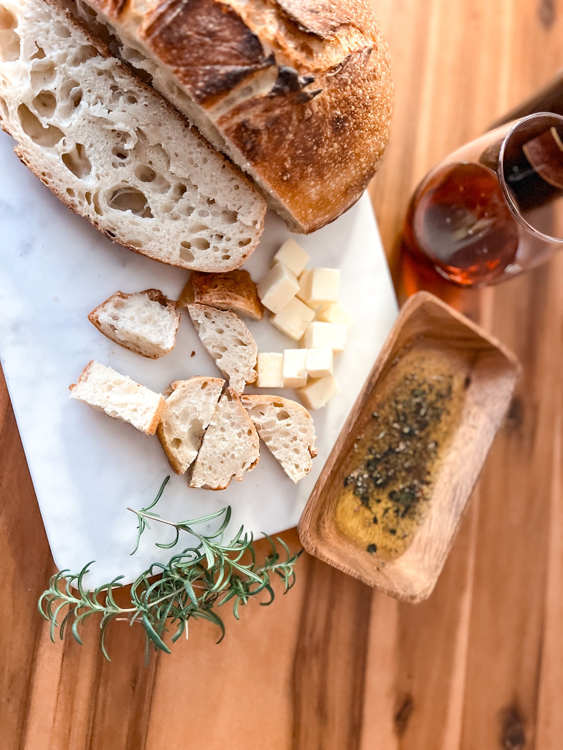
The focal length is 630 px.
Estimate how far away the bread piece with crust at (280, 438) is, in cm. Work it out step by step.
Edge pixels: (243, 394), (303, 477)
Real span: about 5.8 cm
Apparent span = sqrt((303 - 243)^2 + (477 - 394)^2) = 102 px
Distance = focal length * real span / apparent span = 630 * 5.8 / 102 = 35.8 cm
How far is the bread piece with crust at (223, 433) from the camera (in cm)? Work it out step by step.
Edge pixels: (231, 388), (194, 487)
Real span: about 5.7 cm
Apparent span = sqrt((231 - 194)^2 + (487 - 388)^2) = 106 px
Distance = focal length * real span / apparent span = 630 * 5.7 / 106 = 33.9 cm
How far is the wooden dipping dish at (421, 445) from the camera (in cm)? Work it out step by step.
Edge pixels: (472, 322), (351, 576)
Real span: about 17.5 cm
Apparent span = sqrt((472 - 351)^2 + (576 - 322)^2) = 281 px
Distance = focal length * real span / apparent span = 630 * 17.5 / 281 = 39.2 cm
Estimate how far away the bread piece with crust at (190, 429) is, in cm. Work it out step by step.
Edge pixels: (212, 377), (176, 473)
Real span: about 5.5 cm
Apparent span = sqrt((212 - 176)^2 + (473 - 377)^2) = 103 px
Distance = focal length * real span / apparent span = 630 * 5.5 / 103 = 33.6 cm
